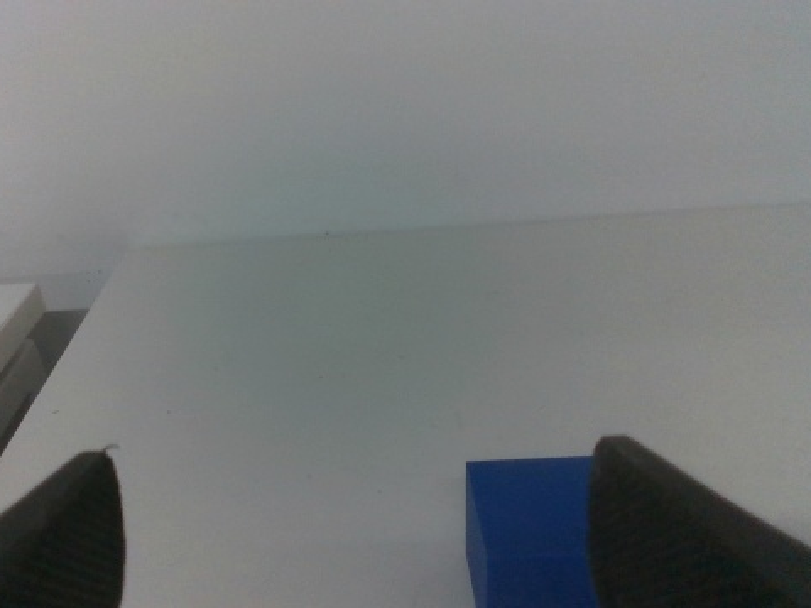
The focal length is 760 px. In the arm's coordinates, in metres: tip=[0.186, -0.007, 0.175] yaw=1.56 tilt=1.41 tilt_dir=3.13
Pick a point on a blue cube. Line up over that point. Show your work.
Blue cube: at (526, 492)
Going straight down, the gripper lands: below the picture
Error right in the picture ≈ 0.066 m
Error up in the picture ≈ 0.126 m
Picture right, in the arm's axes = (cos(yaw), sin(yaw)) = (cos(1.56), sin(1.56)) = (0.011, 1.000)
Picture up, in the arm's axes = (-sin(yaw), cos(yaw)) = (-1.000, 0.011)
Move = error right · picture right + error up · picture up = 0.066 · (0.011, 1.000) + 0.126 · (-1.000, 0.011) = (-0.125, 0.067) m
New position = tip + move = (0.186, -0.007) + (-0.125, 0.067) = (0.061, 0.060) m
Distance to move = √((-0.125)² + 0.067²) = 0.142 m
Lined up to begin with (within 0.02 m)? 0.142 ≥ 0.02, so no
